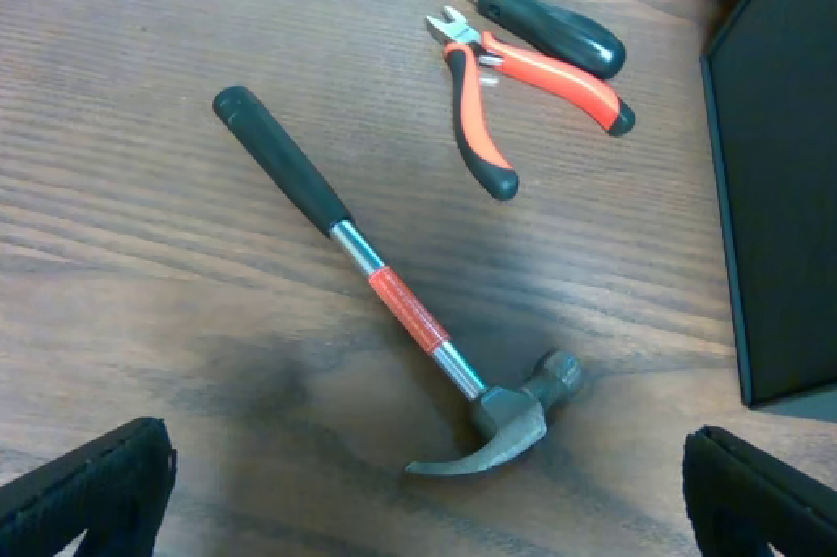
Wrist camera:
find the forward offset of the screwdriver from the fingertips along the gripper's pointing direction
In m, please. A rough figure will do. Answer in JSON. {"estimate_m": 0.20}
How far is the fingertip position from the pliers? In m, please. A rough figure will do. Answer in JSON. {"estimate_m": 0.20}
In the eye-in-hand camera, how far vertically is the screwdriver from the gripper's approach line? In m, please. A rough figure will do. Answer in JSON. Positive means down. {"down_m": -0.06}
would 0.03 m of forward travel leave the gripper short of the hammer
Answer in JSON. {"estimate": true}
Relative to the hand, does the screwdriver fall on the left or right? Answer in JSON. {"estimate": "right"}
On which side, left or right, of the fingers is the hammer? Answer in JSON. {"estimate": "right"}
